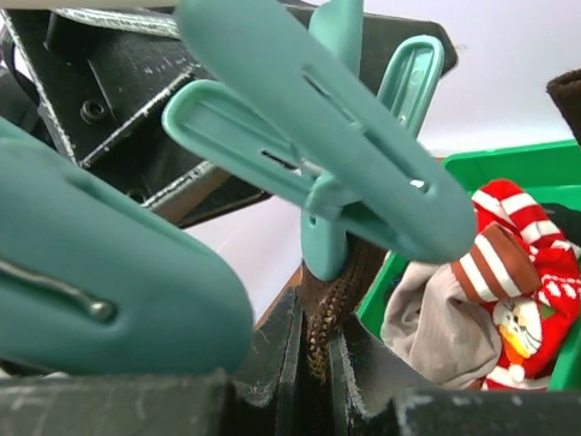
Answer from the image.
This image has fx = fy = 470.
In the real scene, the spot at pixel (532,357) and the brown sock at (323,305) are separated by 331 mm, point to point.
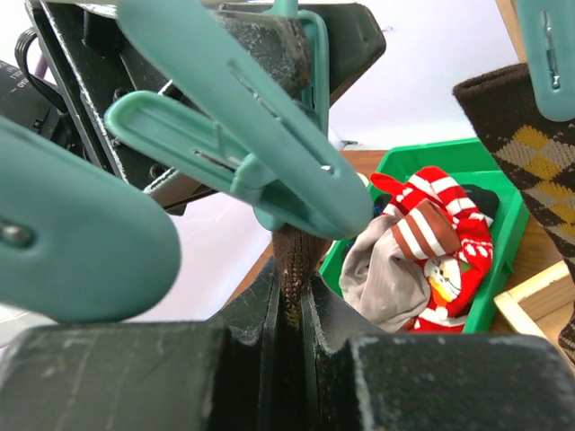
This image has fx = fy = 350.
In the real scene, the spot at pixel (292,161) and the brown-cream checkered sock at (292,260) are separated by 43 mm, point to point.
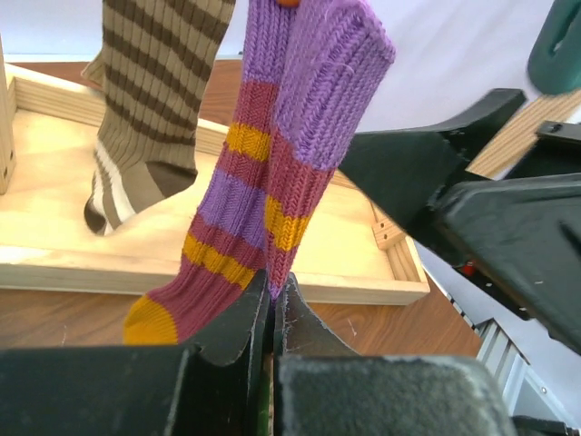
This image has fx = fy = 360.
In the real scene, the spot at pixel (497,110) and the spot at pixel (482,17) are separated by 439 mm, point to point.
